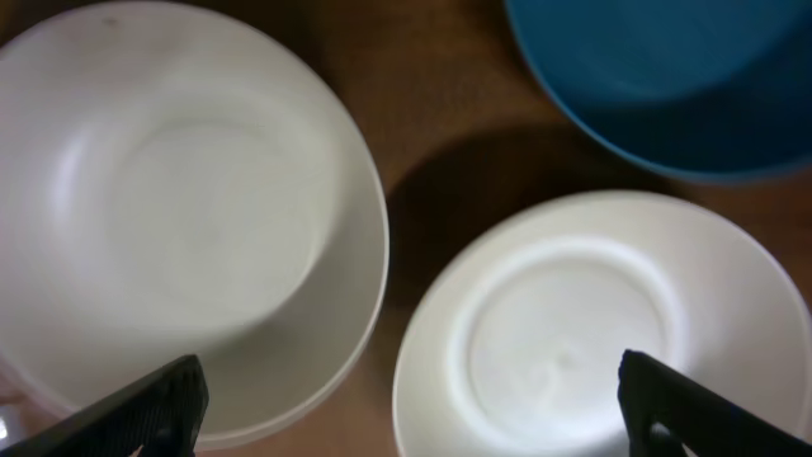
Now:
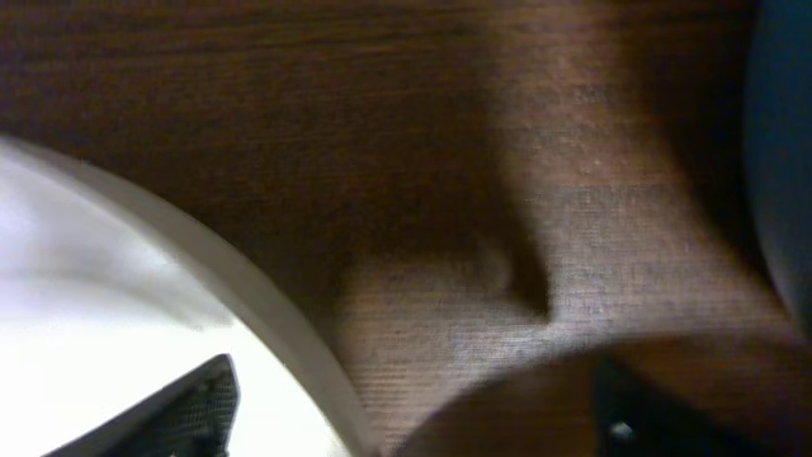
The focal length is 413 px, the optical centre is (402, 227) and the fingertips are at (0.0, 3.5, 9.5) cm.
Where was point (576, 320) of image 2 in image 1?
[458, 124]
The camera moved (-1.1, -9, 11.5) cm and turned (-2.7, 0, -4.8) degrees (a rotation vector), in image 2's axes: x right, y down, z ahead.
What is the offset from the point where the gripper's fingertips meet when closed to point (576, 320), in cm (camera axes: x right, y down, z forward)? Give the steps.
Same point in image 1: (458, 124)
Lens distortion: small
Without the rotation = (458, 124) rotated by (2.7, 0, 4.8) degrees = (468, 108)
Disparity in y = 108 - 320 = -212 px
Pixels from centre = 108 - 227 = -119 px
Depth = (focal length * move down - pixels from centre * move ahead) / disparity = (413 * (-9) - (-119) * 11.5) / (-212) = (-3717 - (-1368.5)) / (-212) = -2348.5 / (-212) = 11.1 cm
Right of the camera = (x - centre x) * depth / focal length = (576 - 402) * 11.1 / 413 = 4.7 cm
Down from the camera = (y - centre y) * depth / focal length = (320 - 227) * 11.1 / 413 = 2.5 cm
From the fingertips = (right, down, depth) - fingertips = (4.7, 2.5, 11.1) - (0.0, 3.5, 9.5) = (4.7, -1.0, 1.6) cm
Is that point where the fingertips would close? no
